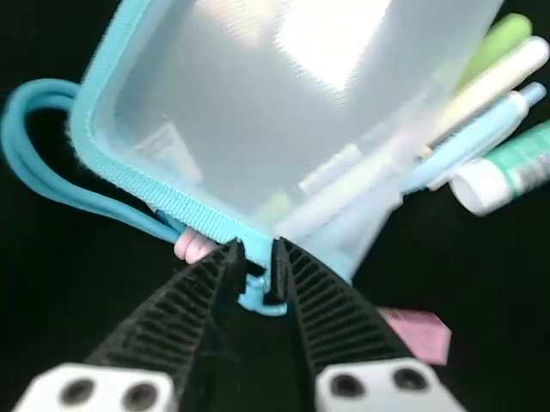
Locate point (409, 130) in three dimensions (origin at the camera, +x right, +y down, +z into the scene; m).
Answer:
(0.059, -0.030, 0.164)

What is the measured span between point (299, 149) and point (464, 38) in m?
0.082

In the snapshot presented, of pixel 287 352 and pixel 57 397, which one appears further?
pixel 287 352

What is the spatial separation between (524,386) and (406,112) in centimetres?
13.4

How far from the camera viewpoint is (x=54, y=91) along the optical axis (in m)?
0.162

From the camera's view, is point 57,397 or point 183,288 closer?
point 57,397

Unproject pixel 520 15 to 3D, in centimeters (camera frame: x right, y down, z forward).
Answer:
(10.7, -8.0, 16.6)

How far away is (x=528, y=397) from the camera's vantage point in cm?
17.5

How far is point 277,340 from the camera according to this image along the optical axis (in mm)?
177

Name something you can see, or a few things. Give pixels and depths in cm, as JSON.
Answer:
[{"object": "pink eraser", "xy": [418, 333], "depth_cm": 16.0}, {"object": "pouch", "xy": [284, 112], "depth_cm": 16.8}, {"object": "pens", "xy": [481, 95], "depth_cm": 16.0}]

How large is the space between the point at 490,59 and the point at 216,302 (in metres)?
0.147

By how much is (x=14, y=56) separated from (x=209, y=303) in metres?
0.154

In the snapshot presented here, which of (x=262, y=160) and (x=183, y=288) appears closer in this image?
(x=183, y=288)

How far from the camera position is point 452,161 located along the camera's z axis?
0.161 meters

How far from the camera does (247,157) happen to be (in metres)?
0.169

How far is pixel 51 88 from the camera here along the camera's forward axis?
0.161m

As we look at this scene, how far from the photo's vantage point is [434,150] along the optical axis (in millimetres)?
163

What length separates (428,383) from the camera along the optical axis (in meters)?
0.075
